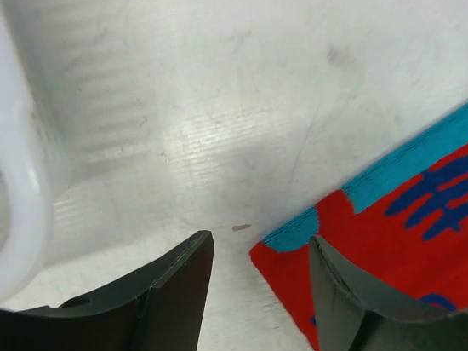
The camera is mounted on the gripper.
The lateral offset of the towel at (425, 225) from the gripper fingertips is 11.3 cm right.
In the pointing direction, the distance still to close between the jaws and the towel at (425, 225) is 5.6 cm.
